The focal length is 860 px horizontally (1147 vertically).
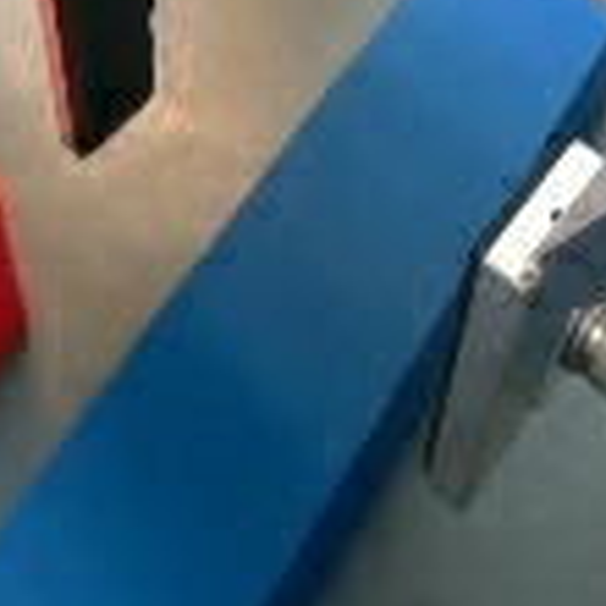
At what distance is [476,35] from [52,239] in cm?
9.6

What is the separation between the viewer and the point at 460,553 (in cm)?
16.7

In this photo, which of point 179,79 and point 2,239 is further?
point 179,79

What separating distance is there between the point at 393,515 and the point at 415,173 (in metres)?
0.050

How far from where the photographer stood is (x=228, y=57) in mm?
225

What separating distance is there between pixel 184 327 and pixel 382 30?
0.216 ft

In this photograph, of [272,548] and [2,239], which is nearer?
[272,548]

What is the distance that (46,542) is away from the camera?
12.2 centimetres

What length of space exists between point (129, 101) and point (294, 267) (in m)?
0.042

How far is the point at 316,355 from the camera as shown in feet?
0.462

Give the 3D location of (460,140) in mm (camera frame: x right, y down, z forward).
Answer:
(28, -22, 165)

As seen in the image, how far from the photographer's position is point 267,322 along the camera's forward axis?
0.143 m

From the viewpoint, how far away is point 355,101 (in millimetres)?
168

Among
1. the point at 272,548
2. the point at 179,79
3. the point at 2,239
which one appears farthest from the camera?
the point at 179,79

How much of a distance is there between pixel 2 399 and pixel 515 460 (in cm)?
10.6

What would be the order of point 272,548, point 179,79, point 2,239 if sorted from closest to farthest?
point 272,548, point 2,239, point 179,79

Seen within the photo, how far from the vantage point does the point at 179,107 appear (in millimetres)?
216

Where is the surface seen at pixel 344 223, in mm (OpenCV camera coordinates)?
(7, -10, 154)

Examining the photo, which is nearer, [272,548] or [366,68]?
[272,548]

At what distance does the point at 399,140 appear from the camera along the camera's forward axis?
0.536ft

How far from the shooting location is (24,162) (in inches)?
8.05

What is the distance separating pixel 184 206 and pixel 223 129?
2.1 cm

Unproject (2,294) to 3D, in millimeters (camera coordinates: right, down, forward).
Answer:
(-61, -1, 172)
